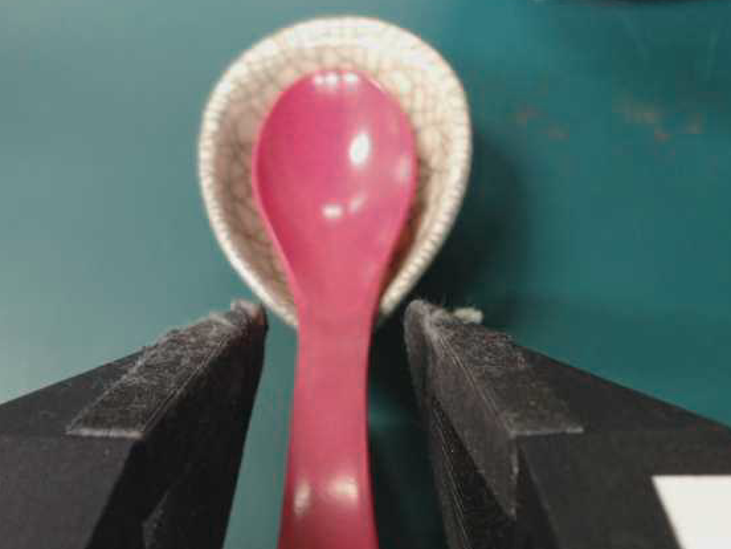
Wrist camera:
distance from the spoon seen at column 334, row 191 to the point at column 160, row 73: 85 millimeters
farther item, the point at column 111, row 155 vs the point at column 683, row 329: The point at column 111, row 155
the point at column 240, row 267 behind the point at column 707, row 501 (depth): 97 millimeters
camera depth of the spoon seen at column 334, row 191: 197 millimeters
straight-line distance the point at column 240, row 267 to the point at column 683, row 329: 99 millimeters
